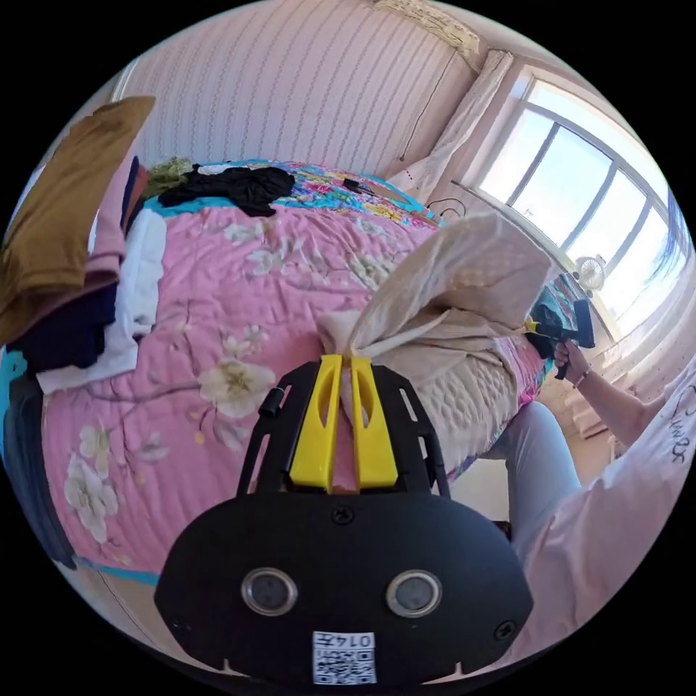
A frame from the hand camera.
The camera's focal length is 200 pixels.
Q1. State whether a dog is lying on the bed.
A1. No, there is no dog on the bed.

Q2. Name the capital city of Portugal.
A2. Lisbon

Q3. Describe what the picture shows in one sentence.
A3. A fisheye view of a bedroom shows a black and yellow gripper holding a beige garment over a bed with a pink floral cover, with a stack of folded clothes on the left and a person holding another gripper on the right.

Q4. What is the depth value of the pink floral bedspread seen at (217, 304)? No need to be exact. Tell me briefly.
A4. I'd say 13 inches.

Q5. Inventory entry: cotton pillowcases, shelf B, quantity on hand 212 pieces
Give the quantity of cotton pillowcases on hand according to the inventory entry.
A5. 212 pieces

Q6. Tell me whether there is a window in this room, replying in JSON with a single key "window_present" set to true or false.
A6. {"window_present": true}

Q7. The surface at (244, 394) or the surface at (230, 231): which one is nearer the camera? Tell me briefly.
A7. It looks like the surface at (244, 394) is nearer.

